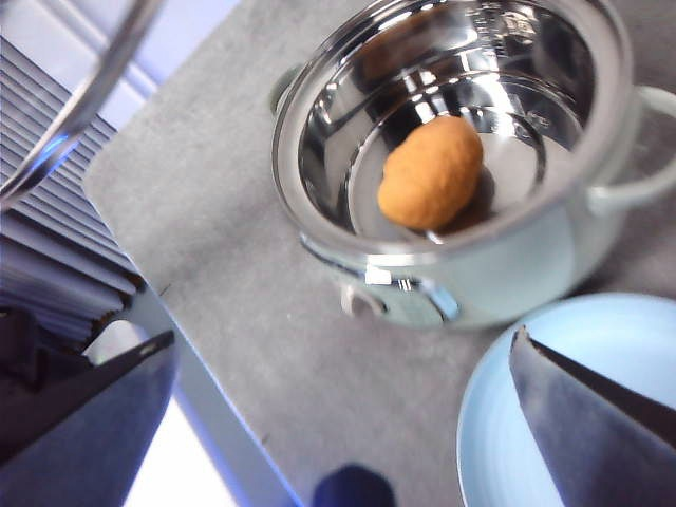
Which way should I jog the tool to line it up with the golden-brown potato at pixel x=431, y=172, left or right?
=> right
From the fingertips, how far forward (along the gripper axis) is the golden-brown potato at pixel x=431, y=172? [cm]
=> 20.8 centimetres
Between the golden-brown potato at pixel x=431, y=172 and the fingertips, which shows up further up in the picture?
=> the golden-brown potato at pixel x=431, y=172
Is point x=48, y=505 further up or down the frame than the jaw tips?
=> down
